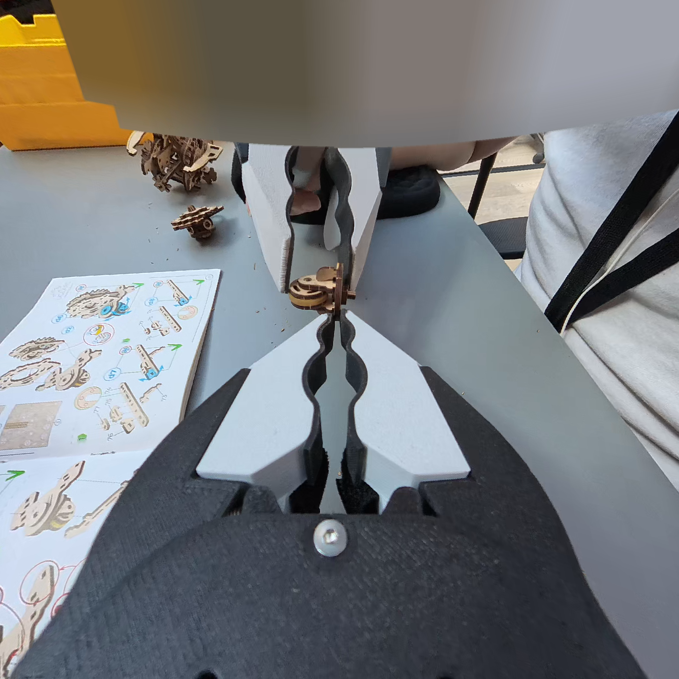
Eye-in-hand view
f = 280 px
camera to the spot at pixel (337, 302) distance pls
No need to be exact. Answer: 6 inches or so.
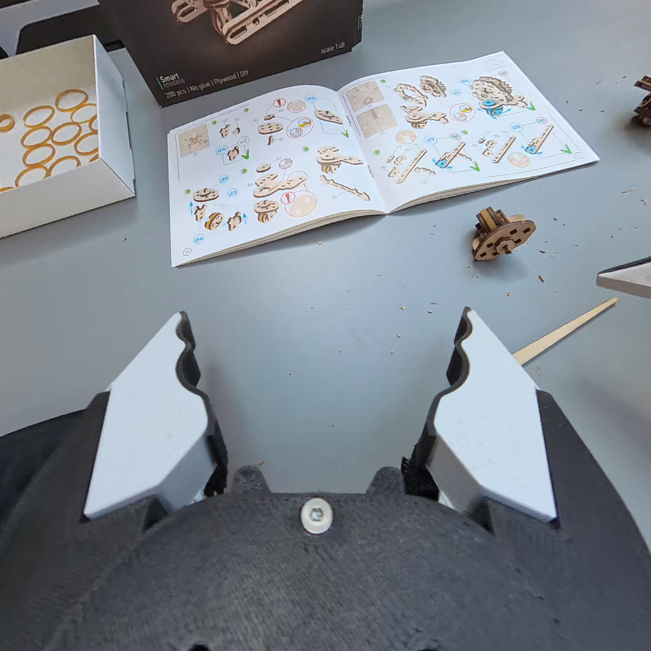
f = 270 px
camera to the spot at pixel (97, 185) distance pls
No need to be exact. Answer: 8 inches or so.
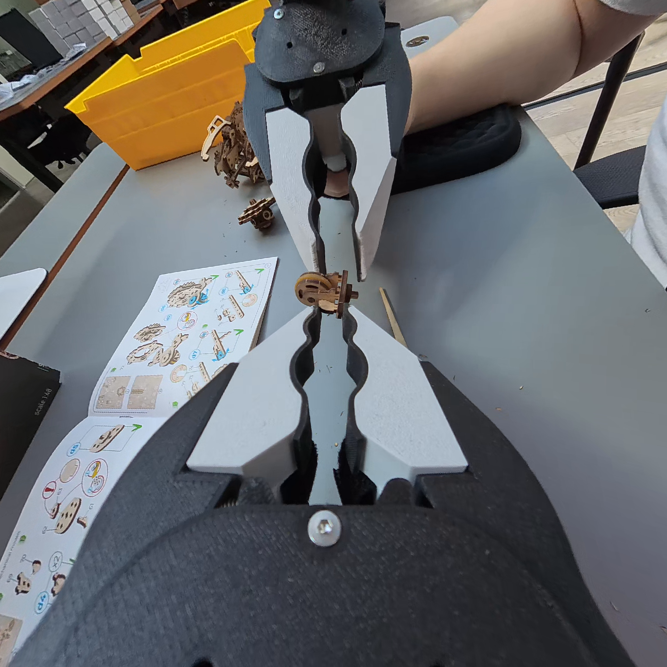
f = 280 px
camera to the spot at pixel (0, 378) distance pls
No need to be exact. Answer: 9 inches or so.
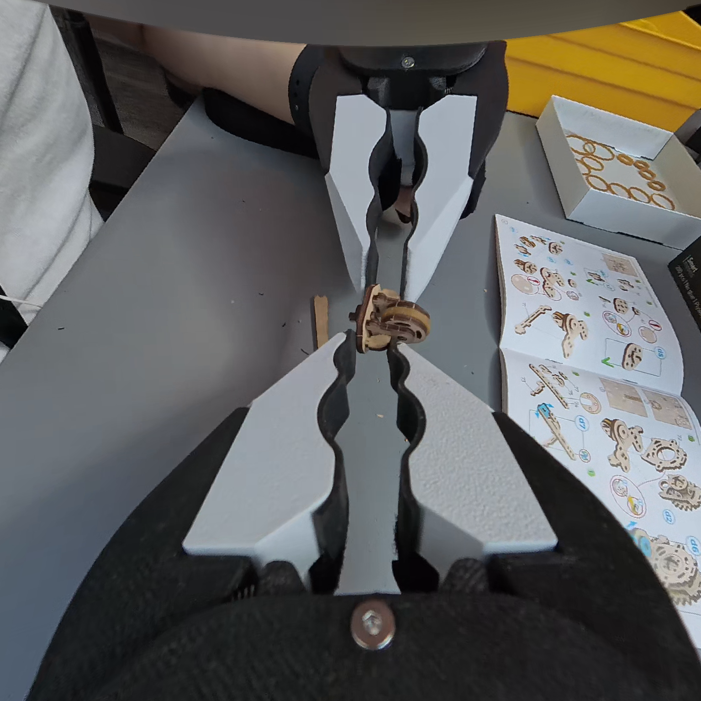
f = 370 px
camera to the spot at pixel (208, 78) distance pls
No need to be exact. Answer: 12 inches or so.
